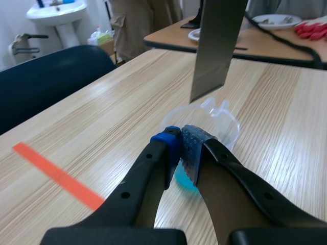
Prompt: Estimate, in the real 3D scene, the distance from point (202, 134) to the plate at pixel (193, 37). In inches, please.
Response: Looks like 28.3 inches.

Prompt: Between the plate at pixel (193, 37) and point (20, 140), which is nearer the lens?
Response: Pretty sure it's point (20, 140).

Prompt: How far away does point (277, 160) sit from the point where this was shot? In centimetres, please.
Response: I'd estimate 29.7 centimetres.

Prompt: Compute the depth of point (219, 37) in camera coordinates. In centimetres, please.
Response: 13.6 centimetres or so.

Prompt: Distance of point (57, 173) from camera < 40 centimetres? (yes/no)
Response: yes

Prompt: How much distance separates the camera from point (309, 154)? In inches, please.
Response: 11.8 inches or so.

